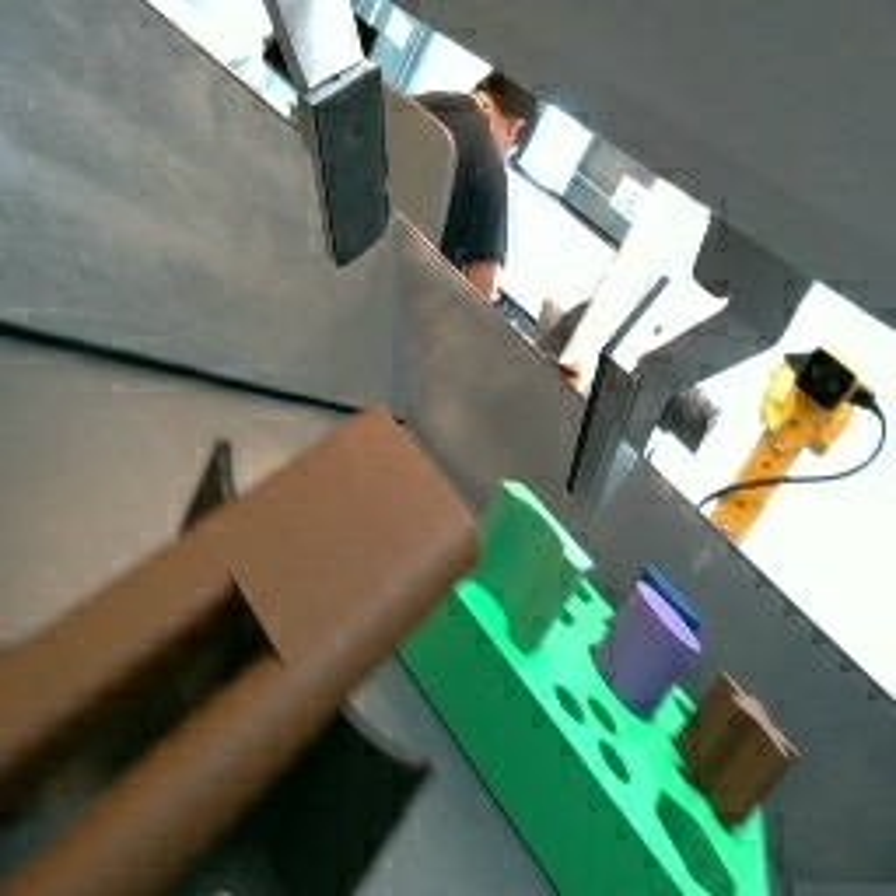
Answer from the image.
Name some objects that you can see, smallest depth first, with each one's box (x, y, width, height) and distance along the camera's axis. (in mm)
1. black plastic part: [298, 63, 90, 203], 142 mm
2. brown plastic block: [0, 406, 476, 490], 179 mm
3. green block holder: [399, 570, 371, 326], 271 mm
4. brown plastic block: [676, 676, 122, 150], 329 mm
5. purple cylinder: [595, 581, 105, 137], 350 mm
6. black plastic part: [794, 346, 64, 64], 525 mm

